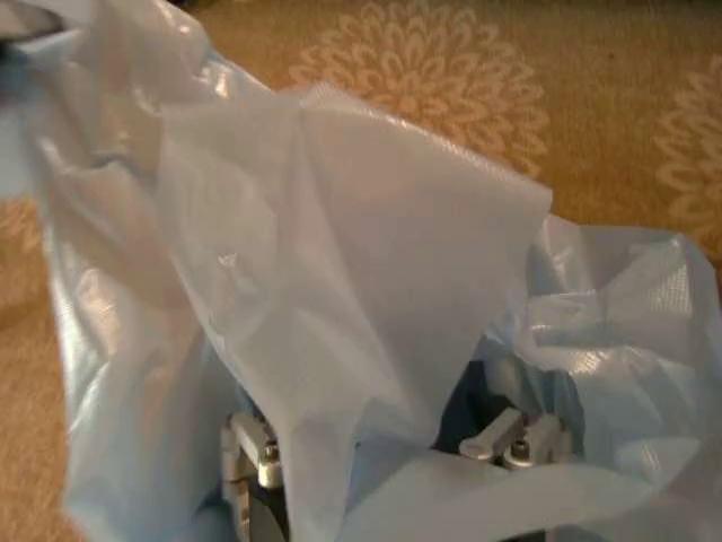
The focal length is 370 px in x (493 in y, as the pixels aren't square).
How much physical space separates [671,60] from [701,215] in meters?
0.237

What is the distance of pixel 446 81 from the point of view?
627 millimetres

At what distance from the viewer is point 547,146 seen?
22.25 inches

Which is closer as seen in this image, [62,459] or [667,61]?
[62,459]

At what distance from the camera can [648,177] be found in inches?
20.91

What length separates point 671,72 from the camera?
59.9cm

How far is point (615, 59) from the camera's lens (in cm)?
61.9

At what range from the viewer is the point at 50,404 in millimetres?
458

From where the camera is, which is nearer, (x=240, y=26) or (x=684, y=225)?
(x=684, y=225)

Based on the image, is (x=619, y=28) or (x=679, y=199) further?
(x=619, y=28)

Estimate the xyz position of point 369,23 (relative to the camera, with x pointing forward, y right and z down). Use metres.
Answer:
(0.690, 0.010, -0.360)

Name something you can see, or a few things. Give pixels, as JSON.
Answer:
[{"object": "garbage bag", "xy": [339, 260]}]

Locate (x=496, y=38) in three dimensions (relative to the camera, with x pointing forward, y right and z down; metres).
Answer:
(0.657, 0.239, -0.322)

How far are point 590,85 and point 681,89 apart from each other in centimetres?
13.7

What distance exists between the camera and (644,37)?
631 mm

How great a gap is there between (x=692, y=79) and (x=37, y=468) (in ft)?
3.338

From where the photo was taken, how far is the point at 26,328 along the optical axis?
0.498 metres

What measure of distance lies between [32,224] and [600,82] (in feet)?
3.038
